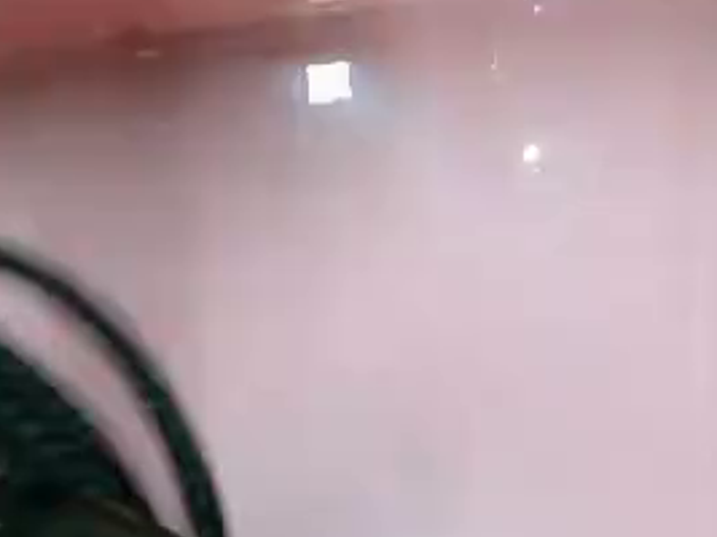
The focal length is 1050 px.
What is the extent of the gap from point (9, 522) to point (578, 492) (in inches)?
6.04

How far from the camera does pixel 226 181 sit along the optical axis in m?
0.228

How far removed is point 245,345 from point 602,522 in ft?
0.297

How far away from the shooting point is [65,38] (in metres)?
0.221

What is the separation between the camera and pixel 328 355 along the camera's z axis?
0.232 meters

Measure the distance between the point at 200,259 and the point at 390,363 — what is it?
4.8cm

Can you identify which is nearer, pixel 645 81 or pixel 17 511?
pixel 17 511

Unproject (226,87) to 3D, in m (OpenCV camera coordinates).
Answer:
(-0.028, -0.038, 0.227)

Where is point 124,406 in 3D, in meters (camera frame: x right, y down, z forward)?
(-0.052, 0.031, 0.228)

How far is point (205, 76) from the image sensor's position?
226 millimetres

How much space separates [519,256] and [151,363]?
0.274 ft

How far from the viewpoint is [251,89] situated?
0.745 feet

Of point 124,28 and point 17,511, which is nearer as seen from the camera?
point 17,511

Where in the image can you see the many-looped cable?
(9,409)

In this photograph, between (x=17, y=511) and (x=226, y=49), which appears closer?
(x=17, y=511)

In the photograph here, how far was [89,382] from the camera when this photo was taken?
0.228 meters

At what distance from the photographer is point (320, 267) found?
23.0 cm

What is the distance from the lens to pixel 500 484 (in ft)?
0.776
